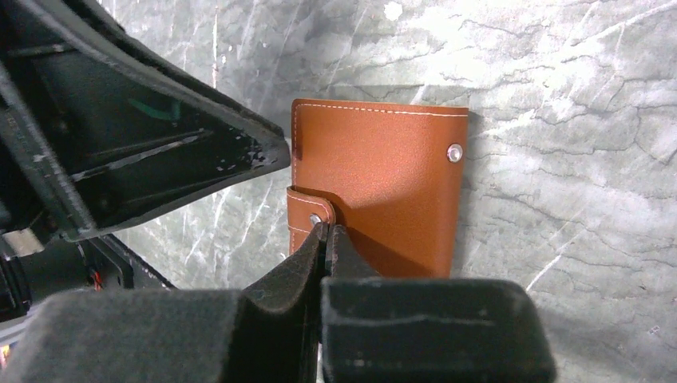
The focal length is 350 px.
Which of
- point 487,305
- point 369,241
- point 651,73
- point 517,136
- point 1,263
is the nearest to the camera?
point 487,305

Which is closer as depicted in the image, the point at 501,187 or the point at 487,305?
the point at 487,305

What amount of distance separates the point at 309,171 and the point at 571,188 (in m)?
0.102

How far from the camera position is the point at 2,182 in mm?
104

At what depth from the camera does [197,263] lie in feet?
0.881

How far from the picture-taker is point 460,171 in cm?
12.5

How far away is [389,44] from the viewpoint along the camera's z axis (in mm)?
140

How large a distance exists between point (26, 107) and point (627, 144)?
0.179 meters

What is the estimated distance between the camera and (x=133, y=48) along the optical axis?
0.442 feet

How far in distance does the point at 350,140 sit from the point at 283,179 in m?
0.064

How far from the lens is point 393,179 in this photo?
133 mm

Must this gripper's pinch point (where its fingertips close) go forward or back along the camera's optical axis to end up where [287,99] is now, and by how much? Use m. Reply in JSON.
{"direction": "forward", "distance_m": 0.029}

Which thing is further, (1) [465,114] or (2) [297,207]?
(2) [297,207]

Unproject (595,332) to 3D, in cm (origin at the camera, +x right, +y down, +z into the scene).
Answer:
(8.5, 4.9, 11.7)

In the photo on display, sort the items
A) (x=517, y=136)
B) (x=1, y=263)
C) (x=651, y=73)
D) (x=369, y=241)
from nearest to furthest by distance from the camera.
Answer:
(x=651, y=73)
(x=517, y=136)
(x=369, y=241)
(x=1, y=263)

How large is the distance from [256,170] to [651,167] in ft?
0.455

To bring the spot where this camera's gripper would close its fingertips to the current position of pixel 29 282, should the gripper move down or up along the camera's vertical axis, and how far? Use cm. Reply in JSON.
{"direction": "down", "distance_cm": 7.4}

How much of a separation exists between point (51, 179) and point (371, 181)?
0.109 m

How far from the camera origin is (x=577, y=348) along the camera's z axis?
121 mm

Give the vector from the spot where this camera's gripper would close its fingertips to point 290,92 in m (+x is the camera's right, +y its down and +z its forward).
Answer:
(-0.022, -0.068, 0.028)

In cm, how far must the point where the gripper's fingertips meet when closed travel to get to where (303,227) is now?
2.0

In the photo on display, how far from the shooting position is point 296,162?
0.535 ft

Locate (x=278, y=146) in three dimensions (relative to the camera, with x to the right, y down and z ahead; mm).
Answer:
(-29, -19, 152)

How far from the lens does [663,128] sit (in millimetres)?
97

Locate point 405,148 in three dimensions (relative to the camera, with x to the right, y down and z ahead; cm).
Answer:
(2.2, -1.5, 12.7)

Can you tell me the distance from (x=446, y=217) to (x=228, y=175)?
0.300ft

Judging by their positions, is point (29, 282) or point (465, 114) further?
point (29, 282)
